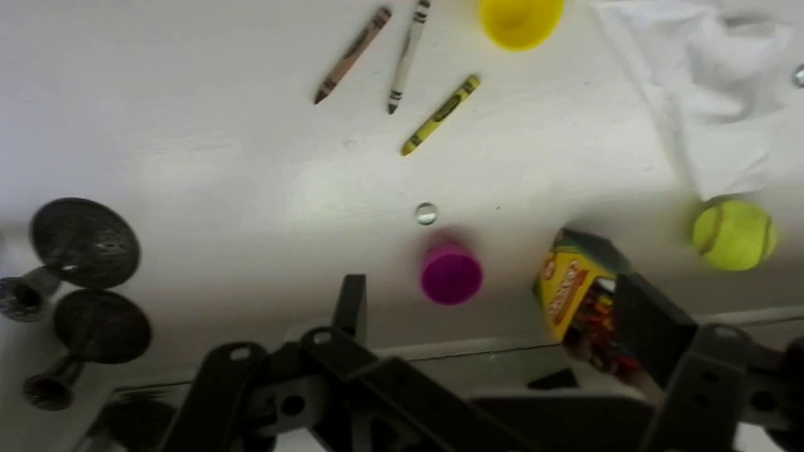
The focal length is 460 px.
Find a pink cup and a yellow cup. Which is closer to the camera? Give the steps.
Pink cup: at (450, 280), depth: about 45.4 cm
Yellow cup: at (520, 21), depth: about 36.0 cm
Compare the depths: 36.0 < 45.4
Closer: yellow cup
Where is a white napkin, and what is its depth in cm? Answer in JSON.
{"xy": [701, 55], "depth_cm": 38.4}
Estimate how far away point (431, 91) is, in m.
0.386
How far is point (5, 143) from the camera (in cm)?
38.6
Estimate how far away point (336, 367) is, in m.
0.103
